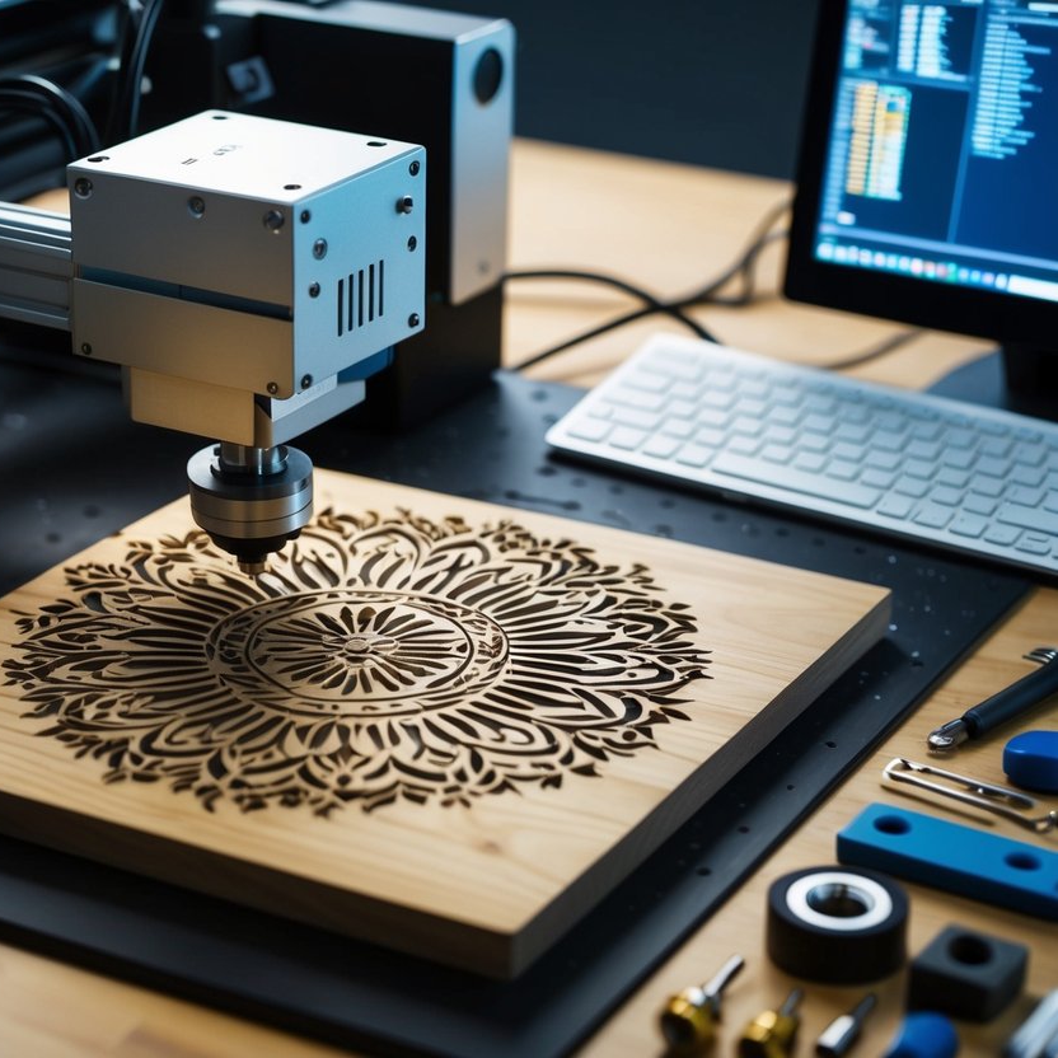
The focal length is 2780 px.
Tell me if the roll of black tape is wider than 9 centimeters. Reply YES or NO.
NO.

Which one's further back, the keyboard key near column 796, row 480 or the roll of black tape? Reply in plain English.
The keyboard key is the farther one.

